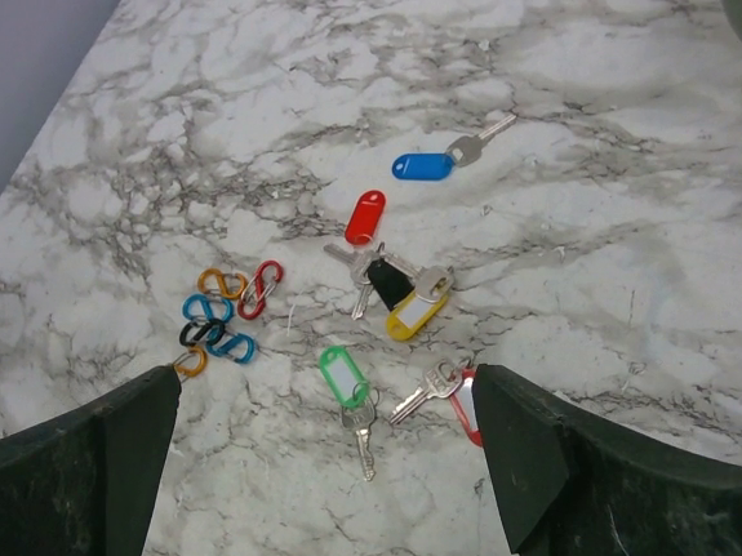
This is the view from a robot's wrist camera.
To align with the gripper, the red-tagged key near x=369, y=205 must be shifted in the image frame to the left.
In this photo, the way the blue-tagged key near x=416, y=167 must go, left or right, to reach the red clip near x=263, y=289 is left.
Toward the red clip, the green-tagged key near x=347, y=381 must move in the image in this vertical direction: up.
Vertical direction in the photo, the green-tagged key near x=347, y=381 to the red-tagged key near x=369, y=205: up.
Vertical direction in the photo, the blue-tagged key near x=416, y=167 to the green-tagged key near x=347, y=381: down.
